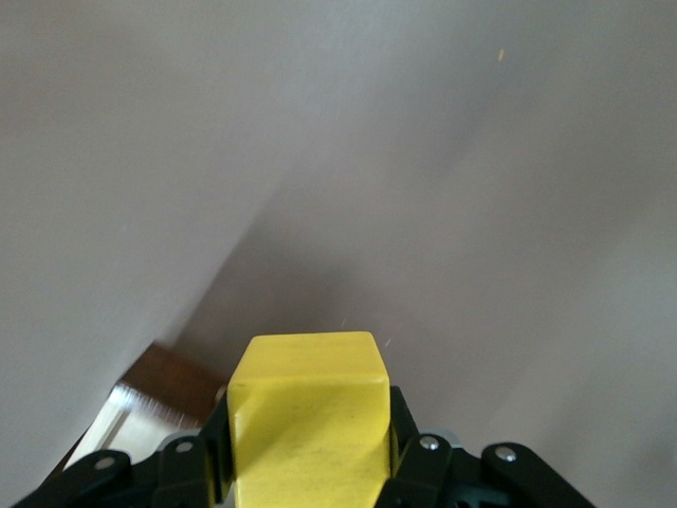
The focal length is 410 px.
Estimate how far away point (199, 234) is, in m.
0.401
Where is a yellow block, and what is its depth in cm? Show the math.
Pixel: (309, 396)
Edge pixels: (230, 420), (388, 420)
Size in pixels = 388 - 230 = 158 px
Actual size ~ 4.8 cm
Depth = focal length * actual size / size in pixels = 410 * 4.8 / 158 = 12.5 cm
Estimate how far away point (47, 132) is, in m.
0.369
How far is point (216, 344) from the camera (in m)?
0.424
